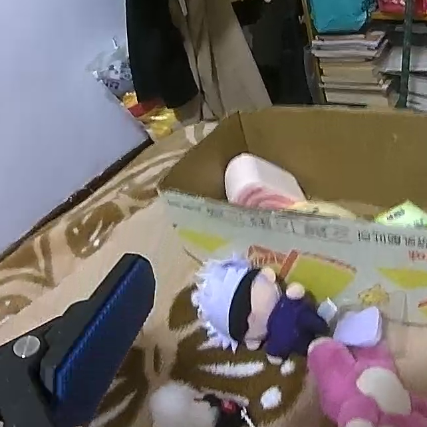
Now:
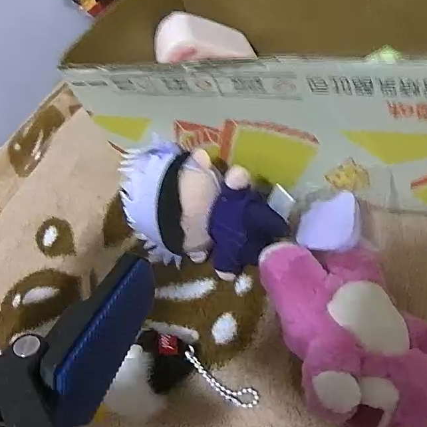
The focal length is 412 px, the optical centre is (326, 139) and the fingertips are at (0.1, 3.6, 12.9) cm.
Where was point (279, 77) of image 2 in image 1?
[337, 228]
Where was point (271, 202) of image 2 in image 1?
[319, 310]
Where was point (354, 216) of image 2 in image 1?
[378, 323]
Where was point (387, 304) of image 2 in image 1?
[397, 382]
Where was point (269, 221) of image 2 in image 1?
[315, 323]
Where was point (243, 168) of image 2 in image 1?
[300, 285]
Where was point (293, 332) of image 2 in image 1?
[329, 397]
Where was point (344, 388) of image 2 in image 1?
out of view
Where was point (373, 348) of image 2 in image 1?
[386, 408]
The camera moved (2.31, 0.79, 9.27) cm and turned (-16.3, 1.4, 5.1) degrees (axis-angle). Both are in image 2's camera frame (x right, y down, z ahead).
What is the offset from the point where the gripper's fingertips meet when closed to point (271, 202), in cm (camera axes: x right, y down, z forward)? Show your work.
Match in image 1: (319, 310)
Lens distortion: large, but it has little effect on this depth
With the camera's turn undone = (319, 310) rotated by (16.3, -1.4, -5.1) degrees = (319, 185)
Disparity in x = 319 - 271 = 48 px
Pixels from centre = 319 - 326 = -7 px
Depth = (focal length * move right - pixels from centre * move ahead) / disparity = (412 * 2.31 - (-7) * 9.27) / 48 = (951.72 - (-64.89)) / 48 = 1016.61 / 48 = 21.2 cm
Right of the camera = (x - centre x) * depth / focal length = (271 - 326) * 21.2 / 412 = -2.8 cm
Down from the camera = (y - centre y) * depth / focal length = (202 - 139) * 21.2 / 412 = 3.2 cm
Offset = (right, down, depth) - fingertips = (-2.8, 3.2, 21.2) - (0.1, 3.6, 12.9) = (-2.9, -0.4, 8.3) cm
Between the fingers? no
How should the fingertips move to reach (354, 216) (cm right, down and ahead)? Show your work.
Match in image 1: (378, 323)
Lens distortion: too large to triangulate
Depth: about 19.4 cm
Right of the camera = (x - centre x) * depth / focal length = (354 - 326) * 19.4 / 412 = 1.3 cm
Down from the camera = (y - centre y) * depth / focal length = (216 - 139) * 19.4 / 412 = 3.6 cm
Offset = (right, down, depth) - fingertips = (1.3, 3.6, 19.4) - (0.1, 3.6, 12.9) = (1.2, 0.0, 6.5) cm
Between the fingers? no
